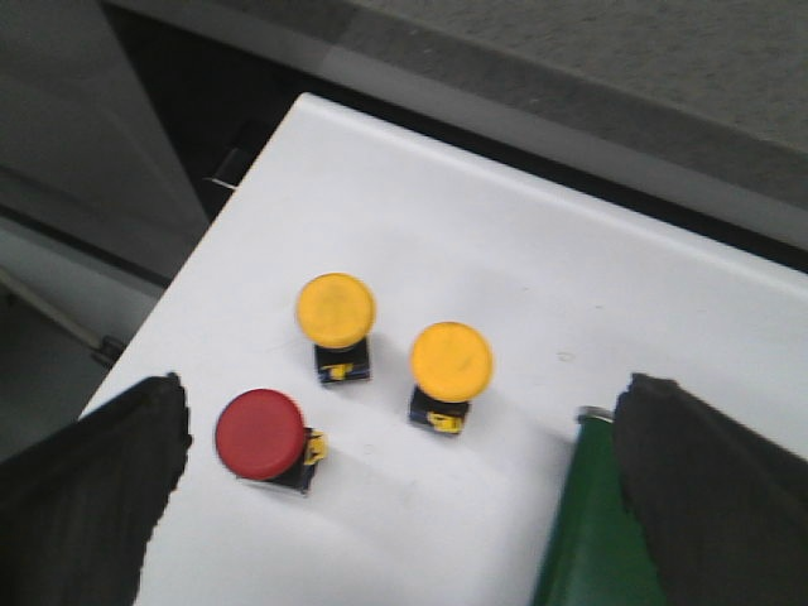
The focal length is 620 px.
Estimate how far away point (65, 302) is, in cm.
115.9
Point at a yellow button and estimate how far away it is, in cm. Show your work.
Pixel: (450, 359)
Endpoints: (410, 362), (491, 362)
Size in pixels = 491 - 410 = 81 px
Physical size ≈ 3.7 cm
Depth = focal length · physical size / size in pixels = 620 · 3.7 / 81 = 28.3 cm
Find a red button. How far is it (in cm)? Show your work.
Pixel: (259, 428)
Endpoints: (260, 389), (260, 479)
Size in pixels = 479 - 389 = 90 px
Physical size ≈ 3.7 cm
Depth = focal length · physical size / size in pixels = 620 · 3.7 / 90 = 25.5 cm
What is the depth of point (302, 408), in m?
0.342
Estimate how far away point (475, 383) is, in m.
0.276
